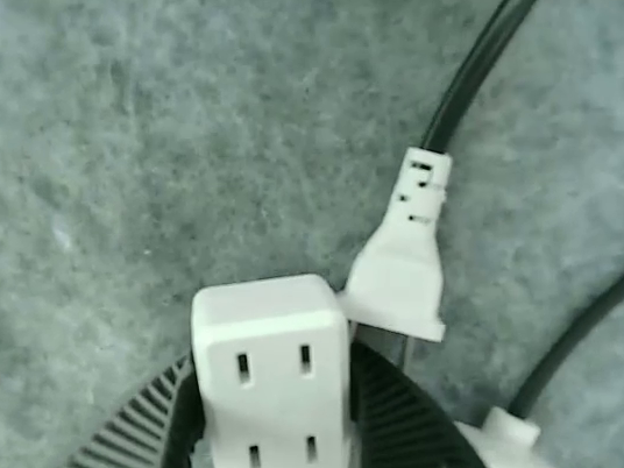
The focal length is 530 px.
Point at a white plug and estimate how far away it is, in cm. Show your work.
Pixel: (269, 338)
Opposite edges: (204, 406), (348, 387)
Size in the image = sqrt((348 - 204)**2 + (406 - 387)**2) = 145 px
Physical size ~ 2.9 cm
Distance from the camera = focal length * physical size / size in the image = 530 * 2.9 / 145 = 10.6 cm
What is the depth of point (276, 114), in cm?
12.1
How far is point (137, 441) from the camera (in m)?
0.087
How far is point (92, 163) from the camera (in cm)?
12.4
